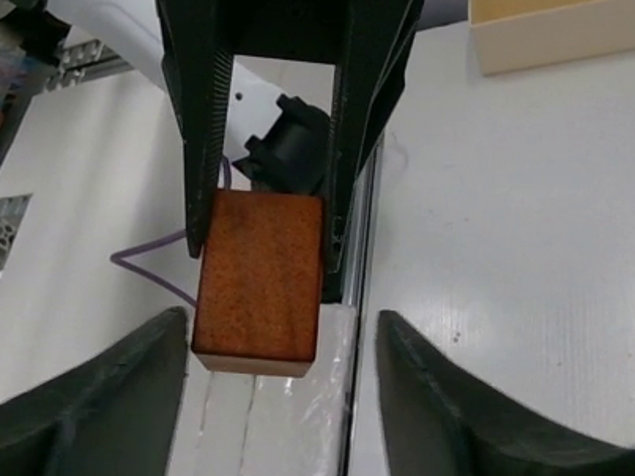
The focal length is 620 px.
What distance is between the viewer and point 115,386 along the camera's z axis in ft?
0.30

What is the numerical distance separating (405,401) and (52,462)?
0.05 meters

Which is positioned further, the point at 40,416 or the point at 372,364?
the point at 372,364

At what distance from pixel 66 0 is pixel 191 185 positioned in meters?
0.37

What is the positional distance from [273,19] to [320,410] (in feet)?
1.37

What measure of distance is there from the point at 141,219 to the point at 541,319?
18.97 inches

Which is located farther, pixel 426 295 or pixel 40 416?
pixel 426 295

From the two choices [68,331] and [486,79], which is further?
[68,331]

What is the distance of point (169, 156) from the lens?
80.1cm

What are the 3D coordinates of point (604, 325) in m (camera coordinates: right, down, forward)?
(0.225, 0.069, 0.489)

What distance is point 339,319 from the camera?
576mm

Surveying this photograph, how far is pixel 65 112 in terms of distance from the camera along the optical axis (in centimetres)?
95.5

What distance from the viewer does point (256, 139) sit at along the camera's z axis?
51.6 cm

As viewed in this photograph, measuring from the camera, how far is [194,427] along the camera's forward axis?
58.8 cm

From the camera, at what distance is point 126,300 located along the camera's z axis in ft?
2.30

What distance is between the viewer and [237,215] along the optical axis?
152 millimetres

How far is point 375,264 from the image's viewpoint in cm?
60.0

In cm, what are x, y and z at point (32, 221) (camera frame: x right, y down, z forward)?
(-39.6, -2.3, 84.6)

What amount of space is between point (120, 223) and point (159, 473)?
69.2cm

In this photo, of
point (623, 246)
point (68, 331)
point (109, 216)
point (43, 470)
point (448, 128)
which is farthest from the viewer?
point (109, 216)

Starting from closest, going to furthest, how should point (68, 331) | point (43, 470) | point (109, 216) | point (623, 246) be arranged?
1. point (43, 470)
2. point (623, 246)
3. point (68, 331)
4. point (109, 216)

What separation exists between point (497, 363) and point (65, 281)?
52.5 cm

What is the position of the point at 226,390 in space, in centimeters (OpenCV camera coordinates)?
(-8.9, 14.7, 59.4)
